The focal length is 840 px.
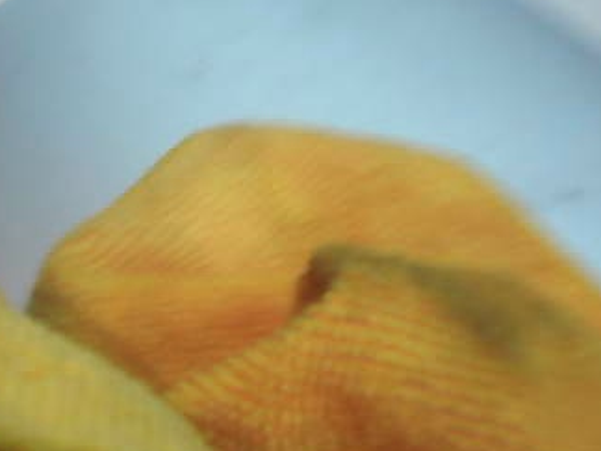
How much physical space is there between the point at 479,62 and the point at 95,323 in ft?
0.341

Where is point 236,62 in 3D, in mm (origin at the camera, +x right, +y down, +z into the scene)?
(-14, -37, 191)

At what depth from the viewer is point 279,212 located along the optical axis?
0.569 ft

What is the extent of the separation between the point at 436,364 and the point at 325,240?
43 millimetres

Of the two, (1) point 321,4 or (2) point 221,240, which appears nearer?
(2) point 221,240

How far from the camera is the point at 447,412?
0.133 m

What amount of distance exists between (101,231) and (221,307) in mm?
31

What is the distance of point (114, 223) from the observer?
17.0 centimetres

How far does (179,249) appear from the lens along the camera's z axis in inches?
6.55

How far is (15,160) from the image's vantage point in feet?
0.588

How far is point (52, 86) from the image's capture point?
7.40 inches

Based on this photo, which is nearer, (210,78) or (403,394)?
(403,394)

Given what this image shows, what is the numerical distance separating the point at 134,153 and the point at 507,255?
3.14 inches

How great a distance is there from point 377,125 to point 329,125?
10mm

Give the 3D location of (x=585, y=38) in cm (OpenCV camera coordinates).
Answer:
(6.5, -4.3, 20.5)

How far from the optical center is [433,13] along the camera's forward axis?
203 mm

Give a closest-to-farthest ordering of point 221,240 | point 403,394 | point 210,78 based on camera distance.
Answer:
point 403,394
point 221,240
point 210,78

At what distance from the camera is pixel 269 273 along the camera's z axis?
16.5 centimetres

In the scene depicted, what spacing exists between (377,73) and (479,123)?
0.025 meters

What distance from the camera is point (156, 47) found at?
7.58 inches

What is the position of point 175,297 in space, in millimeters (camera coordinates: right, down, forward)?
(-24, 14, 160)

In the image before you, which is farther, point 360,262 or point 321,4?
point 321,4

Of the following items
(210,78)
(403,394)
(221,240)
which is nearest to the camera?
(403,394)
